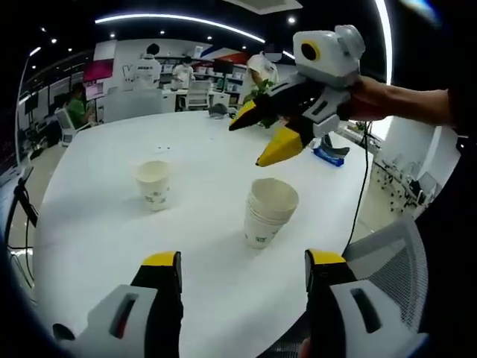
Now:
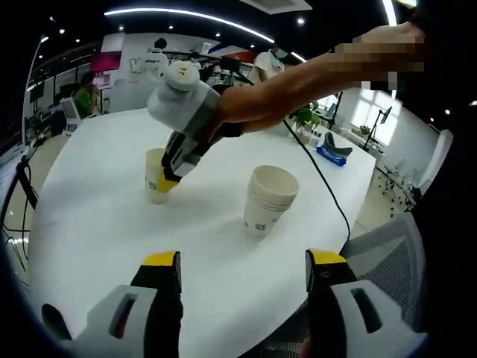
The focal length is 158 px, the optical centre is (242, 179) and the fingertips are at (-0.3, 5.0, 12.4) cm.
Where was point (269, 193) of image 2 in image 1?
[268, 209]
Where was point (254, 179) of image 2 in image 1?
[253, 195]
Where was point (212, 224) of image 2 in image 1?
[212, 237]
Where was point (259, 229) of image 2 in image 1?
[259, 241]
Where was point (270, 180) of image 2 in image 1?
[269, 195]
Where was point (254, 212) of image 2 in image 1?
[254, 226]
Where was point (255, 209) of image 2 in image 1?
[254, 224]
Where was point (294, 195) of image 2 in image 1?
[293, 209]
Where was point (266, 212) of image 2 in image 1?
[265, 226]
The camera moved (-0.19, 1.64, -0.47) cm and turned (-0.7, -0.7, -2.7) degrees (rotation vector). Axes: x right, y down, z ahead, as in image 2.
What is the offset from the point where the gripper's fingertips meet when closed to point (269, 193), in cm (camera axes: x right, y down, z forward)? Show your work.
In image 1: (268, 209)
Lens distortion: too large to triangulate
Depth ≈ 20.8 cm
Right of the camera = (x − centre x) × depth / focal length = (269 − 242) × 20.8 / 158 = 3.6 cm
Down from the camera = (y − centre y) × depth / focal length = (193 − 179) × 20.8 / 158 = 1.8 cm
From the fingertips = (right, down, depth) − fingertips = (3.6, 1.8, 20.8) − (-0.3, 5.0, 12.4) = (3.9, -3.2, 8.4) cm
If I closed now, would that point be between the fingertips? no
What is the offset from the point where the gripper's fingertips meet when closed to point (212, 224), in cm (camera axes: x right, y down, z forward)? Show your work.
In image 1: (212, 237)
Lens distortion: small
Without the rotation = (212, 237) rotated by (0.7, 0.7, 2.7) degrees = (211, 233)
Parallax in y = 233 − 224 = 9 px, too small to triangulate
Depth ≈ 27.9 cm
Right of the camera ≈ -5.5 cm
Down from the camera ≈ 8.3 cm
From the fingertips = (right, down, depth) − fingertips = (-5.5, 8.3, 27.9) − (-0.3, 5.0, 12.4) = (-5.2, 3.3, 15.5) cm
If I closed now, would that point be between the fingertips? no
